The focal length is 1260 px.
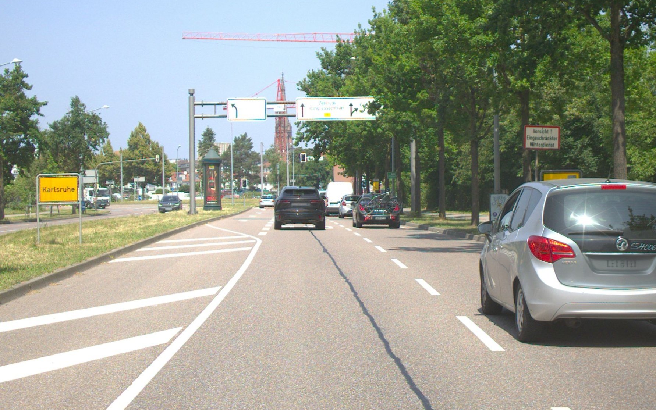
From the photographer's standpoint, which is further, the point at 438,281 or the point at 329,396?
the point at 438,281

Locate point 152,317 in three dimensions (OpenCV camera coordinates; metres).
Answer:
(-1.96, 1.26, 14.14)

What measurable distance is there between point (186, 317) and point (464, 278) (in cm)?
709

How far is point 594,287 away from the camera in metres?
11.0

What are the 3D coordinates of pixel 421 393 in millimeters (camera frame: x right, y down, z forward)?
(674, 1352, 9106)

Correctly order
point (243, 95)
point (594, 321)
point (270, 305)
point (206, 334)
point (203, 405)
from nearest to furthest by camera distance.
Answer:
point (203, 405), point (594, 321), point (206, 334), point (270, 305), point (243, 95)

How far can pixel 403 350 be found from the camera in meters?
11.4

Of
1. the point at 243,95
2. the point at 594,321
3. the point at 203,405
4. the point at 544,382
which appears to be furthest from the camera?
the point at 243,95

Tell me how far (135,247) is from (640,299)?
60.5ft

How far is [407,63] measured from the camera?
2112 inches

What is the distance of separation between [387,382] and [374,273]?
1186 cm

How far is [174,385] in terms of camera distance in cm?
946

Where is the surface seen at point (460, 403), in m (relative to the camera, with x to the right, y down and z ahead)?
(0.91, 1.37, 8.74)

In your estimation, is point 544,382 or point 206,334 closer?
point 544,382

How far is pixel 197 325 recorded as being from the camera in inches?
525

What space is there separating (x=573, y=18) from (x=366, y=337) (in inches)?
717

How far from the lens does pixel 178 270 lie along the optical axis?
858 inches

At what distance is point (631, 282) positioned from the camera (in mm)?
11011

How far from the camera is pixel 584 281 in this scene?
11042 mm

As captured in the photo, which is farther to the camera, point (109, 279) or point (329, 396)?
point (109, 279)

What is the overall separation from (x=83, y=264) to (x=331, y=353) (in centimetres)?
1112

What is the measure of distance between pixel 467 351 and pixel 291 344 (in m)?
1.65

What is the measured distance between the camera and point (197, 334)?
41.3 feet
